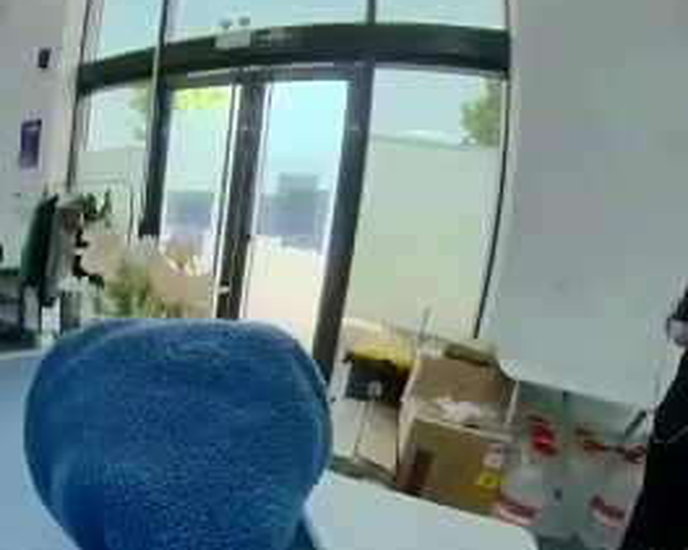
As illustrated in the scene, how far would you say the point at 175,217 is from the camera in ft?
9.763

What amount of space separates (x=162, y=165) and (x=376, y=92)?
67.38 inches

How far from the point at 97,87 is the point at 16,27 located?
4.288ft

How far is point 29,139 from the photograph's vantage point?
2.834 meters

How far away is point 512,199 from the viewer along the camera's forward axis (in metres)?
2.452

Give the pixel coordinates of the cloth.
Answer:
[173,465]

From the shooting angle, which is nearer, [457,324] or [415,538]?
[415,538]

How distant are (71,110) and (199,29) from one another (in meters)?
1.380

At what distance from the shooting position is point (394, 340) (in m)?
2.762

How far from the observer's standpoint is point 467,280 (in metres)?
2.713

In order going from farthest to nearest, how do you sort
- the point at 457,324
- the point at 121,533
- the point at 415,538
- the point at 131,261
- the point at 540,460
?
1. the point at 457,324
2. the point at 540,460
3. the point at 415,538
4. the point at 131,261
5. the point at 121,533

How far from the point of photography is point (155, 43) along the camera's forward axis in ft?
9.732

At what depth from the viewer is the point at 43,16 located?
9.218 ft

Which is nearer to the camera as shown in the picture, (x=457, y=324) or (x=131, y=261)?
(x=131, y=261)

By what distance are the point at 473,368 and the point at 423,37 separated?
2150 millimetres

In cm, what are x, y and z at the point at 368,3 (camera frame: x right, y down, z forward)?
(30.1, -193.1, 278.8)

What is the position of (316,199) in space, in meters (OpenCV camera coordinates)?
(-0.176, -0.531, 2.867)

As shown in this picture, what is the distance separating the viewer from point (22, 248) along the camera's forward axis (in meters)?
2.591
